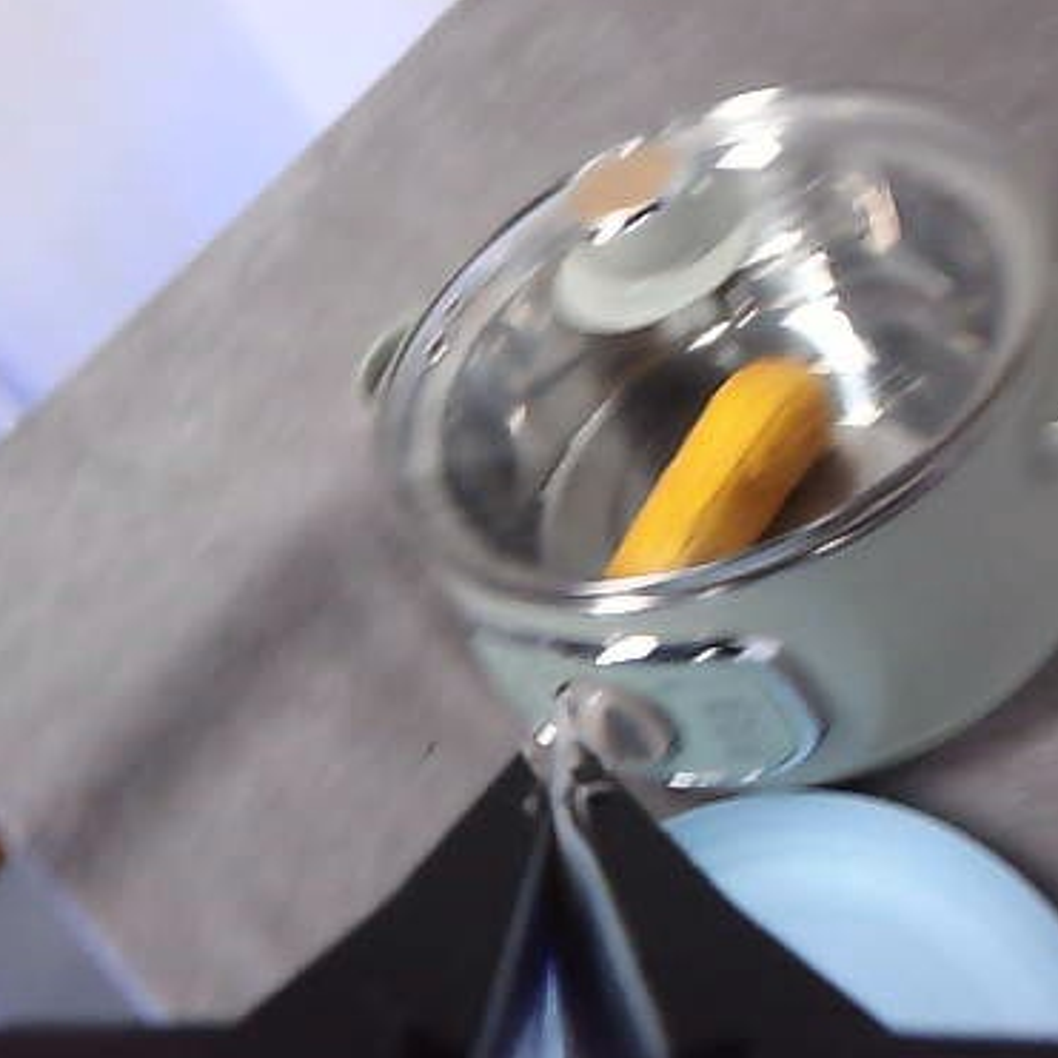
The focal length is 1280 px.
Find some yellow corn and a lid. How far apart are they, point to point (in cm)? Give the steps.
Yellow corn: at (757, 434), depth ≈ 46.1 cm
Lid: at (859, 238), depth ≈ 49.1 cm
Offset across the image ≈ 8.9 cm
Depth offset = 49.1 - 46.1 = 3.0 cm
Straight-line distance = sqrt(offset across the image^2 + depth offset^2) = sqrt(8.9^2 + 3.0^2) = 9.4 cm
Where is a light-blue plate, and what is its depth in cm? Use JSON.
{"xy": [922, 922], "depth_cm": 40.9}
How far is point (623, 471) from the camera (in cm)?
53.6
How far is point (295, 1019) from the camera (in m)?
0.07
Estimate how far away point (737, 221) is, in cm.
41.2
